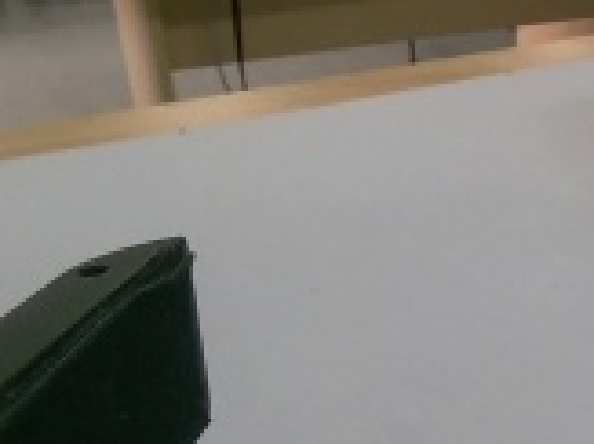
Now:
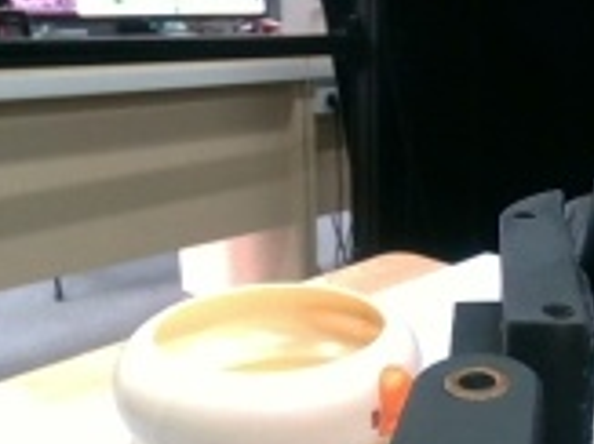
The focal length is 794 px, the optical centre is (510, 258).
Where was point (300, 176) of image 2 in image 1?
out of view
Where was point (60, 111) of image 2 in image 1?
out of view
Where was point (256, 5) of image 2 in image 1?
out of view
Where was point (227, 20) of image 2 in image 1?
out of view
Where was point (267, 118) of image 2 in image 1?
out of view
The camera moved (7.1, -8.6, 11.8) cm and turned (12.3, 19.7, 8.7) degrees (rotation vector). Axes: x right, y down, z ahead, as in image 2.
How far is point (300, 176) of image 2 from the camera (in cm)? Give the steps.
Same point in image 1: out of view, so can't triangulate
Estimated depth ≈ 191.1 cm
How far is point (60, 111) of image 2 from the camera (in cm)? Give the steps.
Same point in image 1: out of view, so can't triangulate
Estimated depth ≈ 146.9 cm
